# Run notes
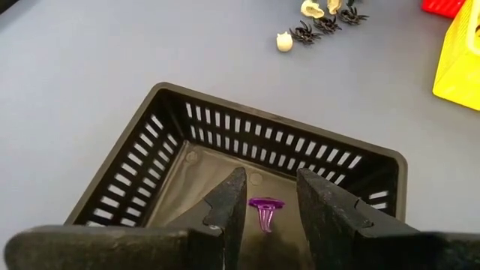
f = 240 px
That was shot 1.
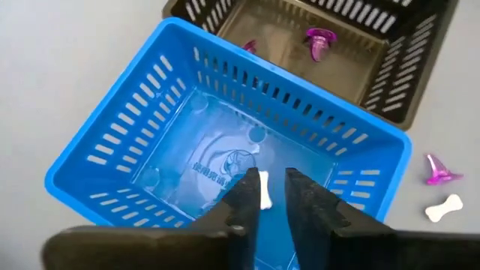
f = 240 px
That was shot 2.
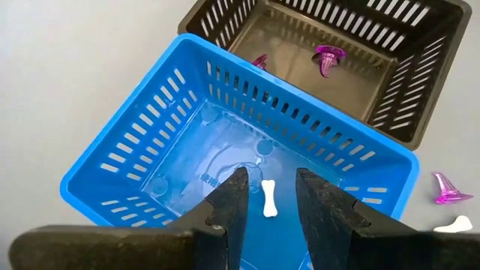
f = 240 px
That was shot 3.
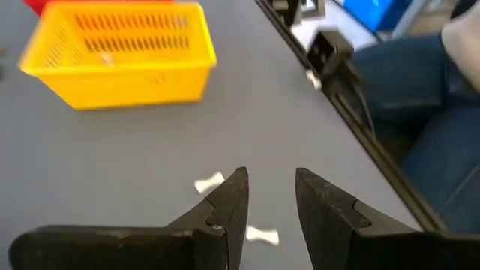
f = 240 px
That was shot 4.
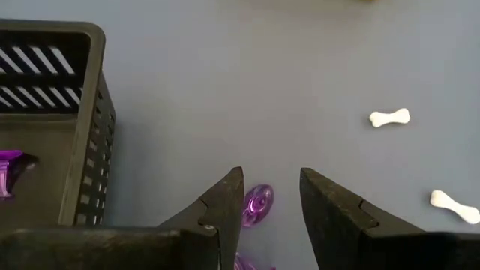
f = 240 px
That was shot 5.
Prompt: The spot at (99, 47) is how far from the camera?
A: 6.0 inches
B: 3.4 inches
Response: B: 3.4 inches

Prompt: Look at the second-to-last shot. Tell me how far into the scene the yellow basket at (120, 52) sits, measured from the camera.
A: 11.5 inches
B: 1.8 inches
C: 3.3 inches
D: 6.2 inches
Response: A: 11.5 inches

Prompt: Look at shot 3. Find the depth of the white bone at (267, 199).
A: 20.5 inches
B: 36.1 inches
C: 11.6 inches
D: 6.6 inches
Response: D: 6.6 inches

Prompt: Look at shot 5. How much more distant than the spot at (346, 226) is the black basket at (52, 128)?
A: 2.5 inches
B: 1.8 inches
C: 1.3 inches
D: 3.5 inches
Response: A: 2.5 inches

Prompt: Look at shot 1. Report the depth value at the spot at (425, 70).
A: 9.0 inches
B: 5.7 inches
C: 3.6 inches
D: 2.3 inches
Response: A: 9.0 inches

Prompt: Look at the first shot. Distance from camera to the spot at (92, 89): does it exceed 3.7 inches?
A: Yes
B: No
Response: A: Yes

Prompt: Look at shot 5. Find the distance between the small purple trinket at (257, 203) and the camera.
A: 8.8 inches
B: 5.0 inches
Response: B: 5.0 inches

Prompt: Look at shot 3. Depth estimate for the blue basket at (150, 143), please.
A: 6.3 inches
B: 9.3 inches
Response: A: 6.3 inches

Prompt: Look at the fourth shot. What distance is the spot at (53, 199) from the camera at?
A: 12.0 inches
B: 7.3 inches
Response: B: 7.3 inches

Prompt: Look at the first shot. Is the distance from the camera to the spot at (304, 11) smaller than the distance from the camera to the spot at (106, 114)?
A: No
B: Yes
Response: A: No

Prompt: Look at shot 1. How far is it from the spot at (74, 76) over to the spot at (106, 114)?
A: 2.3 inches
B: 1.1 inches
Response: A: 2.3 inches

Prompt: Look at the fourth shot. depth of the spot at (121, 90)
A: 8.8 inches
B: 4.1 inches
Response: A: 8.8 inches

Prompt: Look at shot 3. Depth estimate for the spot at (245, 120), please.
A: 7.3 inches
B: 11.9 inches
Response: A: 7.3 inches

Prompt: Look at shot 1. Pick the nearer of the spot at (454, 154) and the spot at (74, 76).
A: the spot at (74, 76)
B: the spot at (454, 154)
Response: B: the spot at (454, 154)

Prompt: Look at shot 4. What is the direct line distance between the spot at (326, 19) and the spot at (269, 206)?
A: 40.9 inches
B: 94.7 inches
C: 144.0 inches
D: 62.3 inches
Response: B: 94.7 inches

